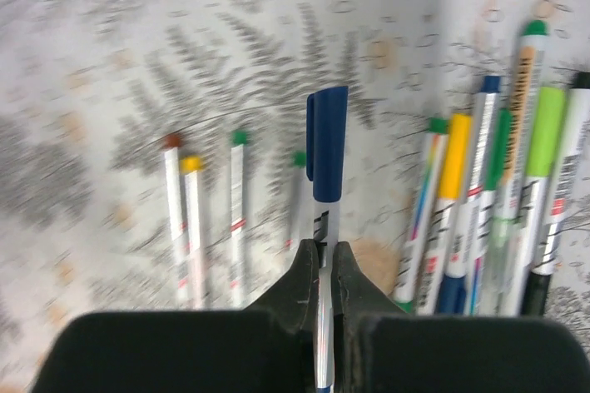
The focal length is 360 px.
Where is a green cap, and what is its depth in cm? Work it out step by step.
Position in the image: (550, 107)
Edge pixels: (538, 175), (553, 88)
Size in pixels = sqrt((553 - 538)^2 + (175 - 88)^2) = 88 px
Real size: about 4.0 cm
Depth = focal length * real size / size in pixels = 360 * 4.0 / 88 = 16.4 cm
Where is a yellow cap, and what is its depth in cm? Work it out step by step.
Position in the image: (459, 124)
Edge pixels: (448, 198), (461, 114)
Size in pixels = sqrt((461 - 448)^2 + (198 - 114)^2) = 85 px
Real size: about 4.2 cm
Depth = focal length * real size / size in pixels = 360 * 4.2 / 85 = 17.8 cm
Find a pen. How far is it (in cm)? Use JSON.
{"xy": [582, 92], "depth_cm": 16.2}
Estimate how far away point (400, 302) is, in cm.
20.1
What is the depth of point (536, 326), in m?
0.033
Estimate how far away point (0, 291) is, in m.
0.245
